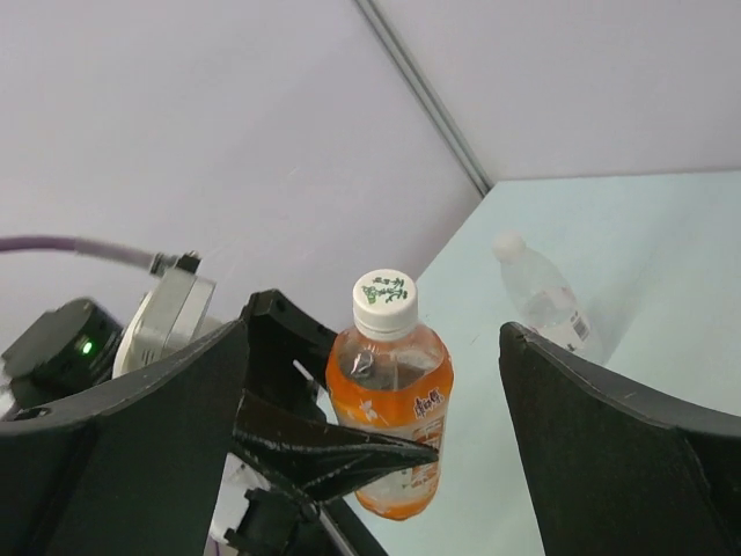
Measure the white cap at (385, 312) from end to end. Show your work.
Real size ~ 3.2 cm
Endpoints: (385, 269), (385, 339)
Size in pixels = 339 - 269 = 70 px
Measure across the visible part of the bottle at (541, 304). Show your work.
Real size ~ 6.4 cm
Endpoints: (521, 317), (570, 286)
Size in pixels = sqrt((570 - 521)**2 + (317 - 286)**2) = 58 px
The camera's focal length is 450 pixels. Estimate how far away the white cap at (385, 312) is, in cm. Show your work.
Depth = focal length * real size / size in pixels = 450 * 3.2 / 70 = 20.6 cm
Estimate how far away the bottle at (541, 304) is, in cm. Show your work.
Depth = focal length * real size / size in pixels = 450 * 6.4 / 58 = 49.7 cm
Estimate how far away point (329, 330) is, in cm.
29.0
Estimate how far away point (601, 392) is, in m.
0.087
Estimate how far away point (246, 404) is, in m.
0.228
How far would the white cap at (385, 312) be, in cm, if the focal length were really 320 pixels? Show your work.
Depth = focal length * real size / size in pixels = 320 * 3.2 / 70 = 14.6 cm
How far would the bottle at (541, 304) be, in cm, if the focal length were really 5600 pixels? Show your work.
Depth = focal length * real size / size in pixels = 5600 * 6.4 / 58 = 617.9 cm
